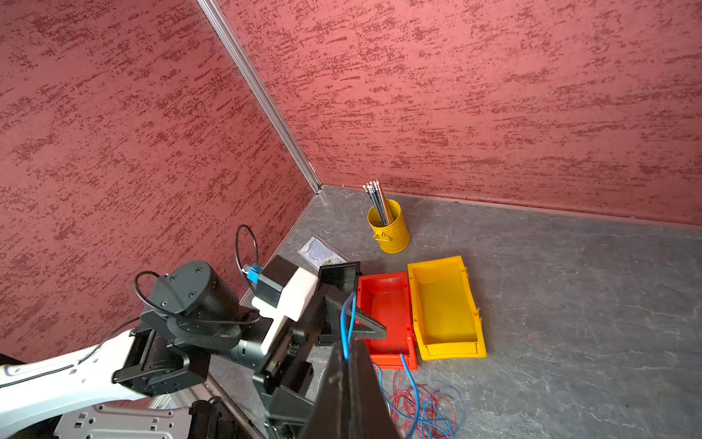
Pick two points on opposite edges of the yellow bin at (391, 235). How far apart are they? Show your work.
Actual size: about 8.6 cm
Edge pixels: (374, 233), (404, 222)
Size in the image = sqrt((404 - 374)^2 + (233 - 222)^2) = 32 px
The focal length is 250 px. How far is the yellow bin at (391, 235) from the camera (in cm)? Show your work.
Depth = focal length * actual size / size in the image = 250 * 8.6 / 32 = 67.2 cm
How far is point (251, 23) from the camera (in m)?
0.677
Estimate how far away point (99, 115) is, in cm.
55.0
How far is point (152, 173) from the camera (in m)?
0.643
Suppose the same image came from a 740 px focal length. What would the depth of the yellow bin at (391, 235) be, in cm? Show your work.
Depth = focal length * actual size / size in the image = 740 * 8.6 / 32 = 198.9 cm
